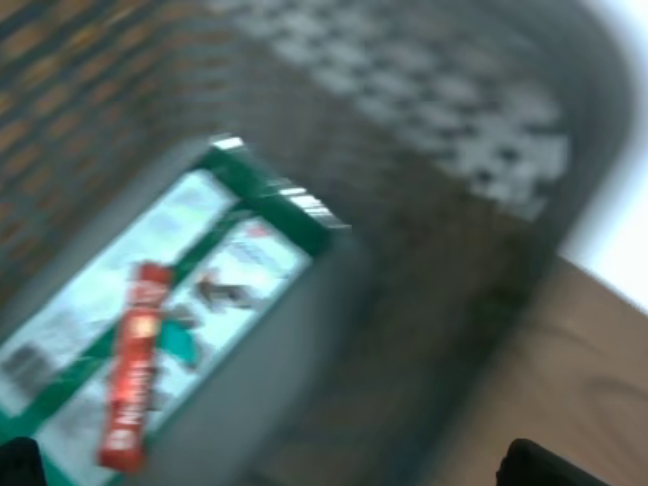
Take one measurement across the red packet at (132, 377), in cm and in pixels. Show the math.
Physical size: about 16.0 cm
Opposite edges: (119, 469), (150, 264)
Size in pixels = sqrt((150 - 119)^2 + (469 - 264)^2) = 207 px
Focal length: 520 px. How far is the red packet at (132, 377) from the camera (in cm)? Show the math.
Depth = focal length * physical size / size in pixels = 520 * 16.0 / 207 = 40.2 cm
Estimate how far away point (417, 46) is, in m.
0.32
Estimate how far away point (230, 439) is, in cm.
39.0
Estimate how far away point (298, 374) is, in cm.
41.2
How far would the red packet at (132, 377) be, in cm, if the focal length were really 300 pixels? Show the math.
Depth = focal length * physical size / size in pixels = 300 * 16.0 / 207 = 23.2 cm
